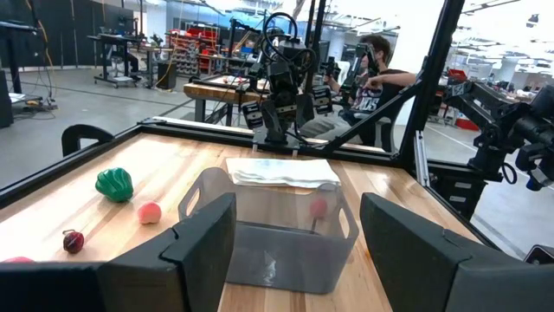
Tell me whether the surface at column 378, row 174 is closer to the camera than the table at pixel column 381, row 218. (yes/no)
No

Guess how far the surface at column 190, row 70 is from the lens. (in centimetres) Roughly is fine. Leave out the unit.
488

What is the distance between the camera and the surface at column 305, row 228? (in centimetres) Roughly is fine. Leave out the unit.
44

